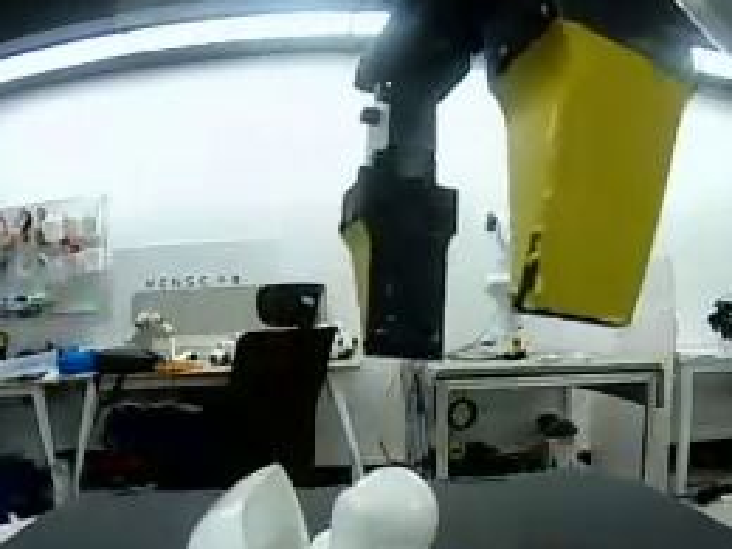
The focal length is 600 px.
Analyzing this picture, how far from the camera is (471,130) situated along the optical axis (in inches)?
125.68

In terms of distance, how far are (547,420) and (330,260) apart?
143.6 cm

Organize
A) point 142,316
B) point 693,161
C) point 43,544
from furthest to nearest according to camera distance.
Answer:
point 693,161 → point 142,316 → point 43,544

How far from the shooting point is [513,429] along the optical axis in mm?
3084

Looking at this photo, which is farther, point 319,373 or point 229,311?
point 229,311

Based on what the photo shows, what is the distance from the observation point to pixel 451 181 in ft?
10.308

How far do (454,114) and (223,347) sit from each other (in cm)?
176.1

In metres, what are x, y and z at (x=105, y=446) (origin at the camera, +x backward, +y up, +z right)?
(-2.620, -0.795, -1.283)

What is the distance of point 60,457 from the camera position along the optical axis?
2624 millimetres

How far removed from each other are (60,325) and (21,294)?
33.5cm

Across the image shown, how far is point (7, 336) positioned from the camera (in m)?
3.006

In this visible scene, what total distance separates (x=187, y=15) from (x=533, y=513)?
314.9cm

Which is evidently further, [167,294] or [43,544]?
[167,294]

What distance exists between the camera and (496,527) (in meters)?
0.503

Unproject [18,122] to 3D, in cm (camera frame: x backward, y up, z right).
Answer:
(-317.8, 104.0, -213.5)

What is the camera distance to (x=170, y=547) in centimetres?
47.1

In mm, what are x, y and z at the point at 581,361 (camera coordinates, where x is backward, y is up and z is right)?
(-2366, -346, 905)

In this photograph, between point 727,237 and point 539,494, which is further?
point 727,237

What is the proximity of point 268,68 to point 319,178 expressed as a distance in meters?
0.748

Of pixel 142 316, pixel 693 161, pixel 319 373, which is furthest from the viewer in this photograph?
pixel 693 161

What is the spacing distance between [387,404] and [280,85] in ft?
6.131

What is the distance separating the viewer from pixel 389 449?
9.943 ft

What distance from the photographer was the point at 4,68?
9.007ft
